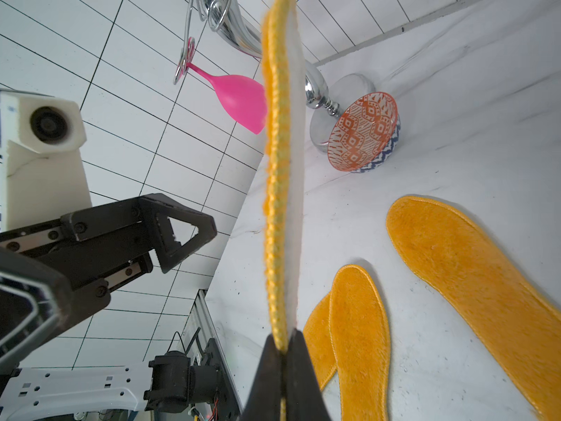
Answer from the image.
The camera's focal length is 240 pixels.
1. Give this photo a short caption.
Robot gripper at a marble-look counter
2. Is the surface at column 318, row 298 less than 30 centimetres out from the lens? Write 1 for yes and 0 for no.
0
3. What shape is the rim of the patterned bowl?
Round
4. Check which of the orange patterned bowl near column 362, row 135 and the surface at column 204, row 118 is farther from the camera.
surface at column 204, row 118
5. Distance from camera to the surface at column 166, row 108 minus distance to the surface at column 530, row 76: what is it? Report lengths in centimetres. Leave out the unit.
39.9
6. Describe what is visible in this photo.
A gripper holds a thin orange and white piece edge-on above a white marble-look surface, where more flat, fuzzy orange insole-like pieces lie. A patterned bowl and a pink stemmed glass hanging from a metal rack are farther back, near a white tiled wall. Part of a robot arm appears on the left.
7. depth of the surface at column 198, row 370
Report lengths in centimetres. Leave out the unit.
49.0
